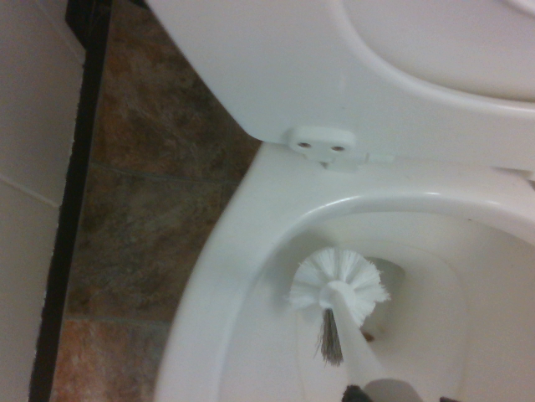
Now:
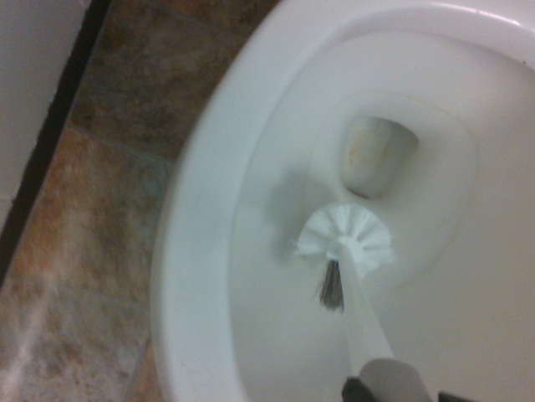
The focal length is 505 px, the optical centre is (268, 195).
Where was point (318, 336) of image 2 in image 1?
out of view
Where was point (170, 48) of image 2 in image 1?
[151, 211]
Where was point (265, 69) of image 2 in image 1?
[214, 304]
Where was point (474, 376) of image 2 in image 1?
out of view
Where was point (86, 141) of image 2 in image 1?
[87, 324]
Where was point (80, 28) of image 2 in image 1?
[58, 226]
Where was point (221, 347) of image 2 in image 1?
out of view
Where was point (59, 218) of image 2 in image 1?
out of view
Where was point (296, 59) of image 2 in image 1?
[243, 285]
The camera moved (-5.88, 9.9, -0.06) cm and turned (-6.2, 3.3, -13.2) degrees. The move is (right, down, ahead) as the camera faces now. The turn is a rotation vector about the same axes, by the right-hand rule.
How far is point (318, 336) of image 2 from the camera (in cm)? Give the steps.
Match in image 1: out of view, so can't triangulate
Depth: about 44.3 cm
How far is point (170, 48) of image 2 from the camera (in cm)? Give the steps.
Match in image 1: (151, 211)
Lens distortion: small
Corrected for the turn = (151, 211) rotated by (6.2, -3.3, 13.2) degrees = (125, 125)
Disparity in y = 125 - 48 = 77 px
Pixels from centre = 125 - 195 = -70 px
Depth = (focal length * move down - pixels from centre * move ahead) / disparity = (505 * 9.9 - (-70) * (-0.06)) / 77 = (4999.5 - 4.2) / 77 = 4995.3 / 77 = 64.9 cm
